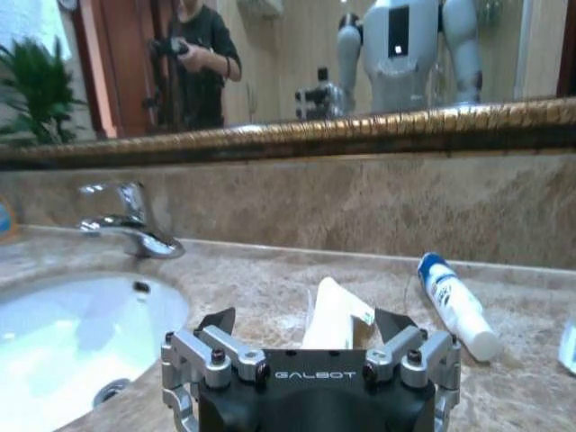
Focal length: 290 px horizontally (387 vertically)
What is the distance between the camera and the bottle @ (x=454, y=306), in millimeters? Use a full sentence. Measured from the camera, the bottle @ (x=454, y=306) is 309 millimeters away.
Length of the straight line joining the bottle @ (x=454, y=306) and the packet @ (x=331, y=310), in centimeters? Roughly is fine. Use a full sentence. The bottle @ (x=454, y=306) and the packet @ (x=331, y=310) sit about 13 centimeters from each other.
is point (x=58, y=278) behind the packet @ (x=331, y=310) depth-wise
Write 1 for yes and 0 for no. 1
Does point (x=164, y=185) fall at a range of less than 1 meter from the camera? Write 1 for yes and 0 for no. 1
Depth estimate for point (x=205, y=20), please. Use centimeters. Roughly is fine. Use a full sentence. The z-distance from the camera to point (x=205, y=20) is 157 centimeters.
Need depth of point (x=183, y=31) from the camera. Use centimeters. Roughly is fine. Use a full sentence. The camera is separated from point (x=183, y=31) by 155 centimeters.
